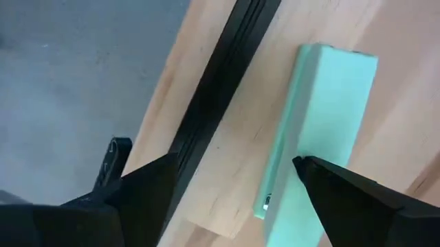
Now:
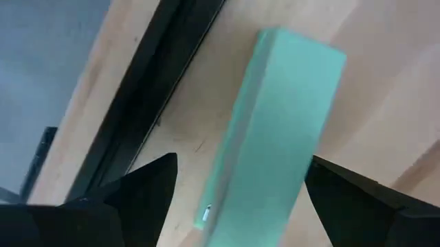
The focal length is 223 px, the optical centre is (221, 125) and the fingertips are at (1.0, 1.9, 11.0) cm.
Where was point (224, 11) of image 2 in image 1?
[266, 34]
